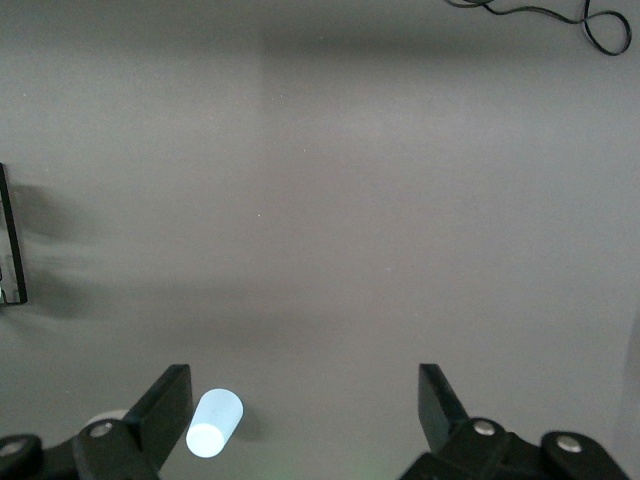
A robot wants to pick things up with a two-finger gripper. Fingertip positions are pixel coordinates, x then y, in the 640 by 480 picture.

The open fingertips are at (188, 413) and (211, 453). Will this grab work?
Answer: Yes

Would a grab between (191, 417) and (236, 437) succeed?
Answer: Yes

